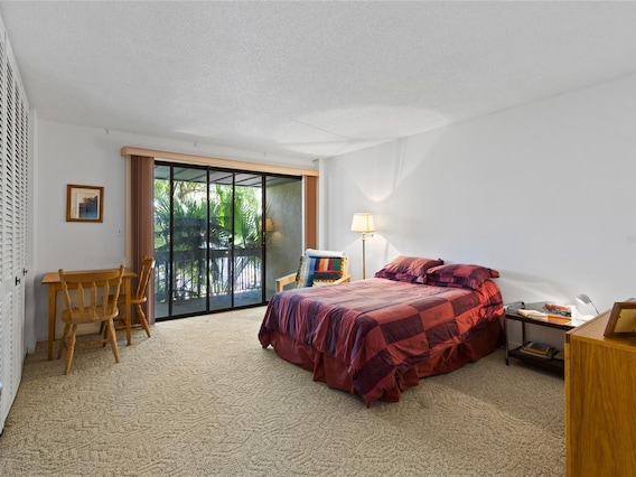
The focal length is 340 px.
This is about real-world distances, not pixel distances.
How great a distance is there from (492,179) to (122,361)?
412cm

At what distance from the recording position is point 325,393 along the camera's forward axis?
8.28 feet

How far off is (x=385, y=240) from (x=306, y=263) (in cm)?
117

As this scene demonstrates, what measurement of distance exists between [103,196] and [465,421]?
14.3ft

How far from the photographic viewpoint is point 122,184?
4.16 m

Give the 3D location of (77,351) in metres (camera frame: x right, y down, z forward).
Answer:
(-2.44, 1.14, 3.34)

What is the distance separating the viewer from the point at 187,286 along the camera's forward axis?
4.70m

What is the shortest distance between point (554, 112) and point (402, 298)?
88.2 inches

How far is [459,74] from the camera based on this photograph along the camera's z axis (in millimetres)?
2702

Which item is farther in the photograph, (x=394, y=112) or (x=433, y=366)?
(x=394, y=112)

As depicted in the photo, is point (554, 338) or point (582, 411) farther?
point (554, 338)

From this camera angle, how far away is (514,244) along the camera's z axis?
3455 millimetres

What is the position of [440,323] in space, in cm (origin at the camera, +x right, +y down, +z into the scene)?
(101, 70, 280)

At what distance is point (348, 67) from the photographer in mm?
2562

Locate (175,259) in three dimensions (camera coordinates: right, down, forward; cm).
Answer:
(-198, 29, 458)

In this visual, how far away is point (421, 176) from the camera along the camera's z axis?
4280mm

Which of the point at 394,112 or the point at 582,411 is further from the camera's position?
the point at 394,112

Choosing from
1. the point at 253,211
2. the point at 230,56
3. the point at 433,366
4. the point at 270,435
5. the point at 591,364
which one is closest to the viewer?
the point at 591,364

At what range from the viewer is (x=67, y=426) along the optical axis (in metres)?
2.07

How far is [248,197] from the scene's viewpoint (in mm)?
5198

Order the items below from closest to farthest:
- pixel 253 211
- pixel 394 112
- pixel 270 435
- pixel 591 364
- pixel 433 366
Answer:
pixel 591 364 → pixel 270 435 → pixel 433 366 → pixel 394 112 → pixel 253 211

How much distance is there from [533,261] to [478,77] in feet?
5.95

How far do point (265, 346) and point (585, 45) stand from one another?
3.54 meters
